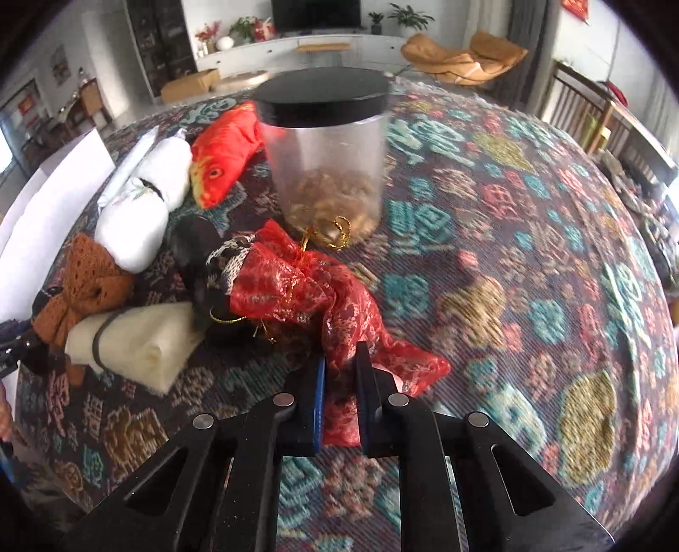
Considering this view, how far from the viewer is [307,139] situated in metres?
0.127

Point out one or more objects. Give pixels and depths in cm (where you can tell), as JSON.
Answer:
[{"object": "red fish plush", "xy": [225, 157], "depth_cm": 22.3}, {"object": "cream roll", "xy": [136, 340], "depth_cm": 11.8}, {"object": "clear jar", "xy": [327, 149]}, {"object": "red mesh pouch", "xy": [297, 280]}]

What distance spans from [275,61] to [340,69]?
2.758 m

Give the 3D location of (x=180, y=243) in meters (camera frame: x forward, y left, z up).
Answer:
(0.168, 0.114, 0.027)

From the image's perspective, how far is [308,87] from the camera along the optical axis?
0.119 meters

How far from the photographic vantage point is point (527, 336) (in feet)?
0.524

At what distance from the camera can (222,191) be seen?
216 millimetres

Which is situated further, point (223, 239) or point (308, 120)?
point (223, 239)

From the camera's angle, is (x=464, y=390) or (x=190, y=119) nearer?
(x=464, y=390)

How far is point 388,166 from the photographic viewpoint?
258 millimetres

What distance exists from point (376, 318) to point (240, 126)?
10.13 inches

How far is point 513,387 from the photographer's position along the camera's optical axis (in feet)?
0.462

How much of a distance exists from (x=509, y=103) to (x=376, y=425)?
266.8 cm

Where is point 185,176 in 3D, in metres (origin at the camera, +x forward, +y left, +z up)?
(0.220, 0.153, 0.106)

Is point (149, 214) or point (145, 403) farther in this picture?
point (149, 214)

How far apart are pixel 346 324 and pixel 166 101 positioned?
3.273 metres

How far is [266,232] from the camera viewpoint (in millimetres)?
146

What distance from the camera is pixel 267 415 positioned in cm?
7.0
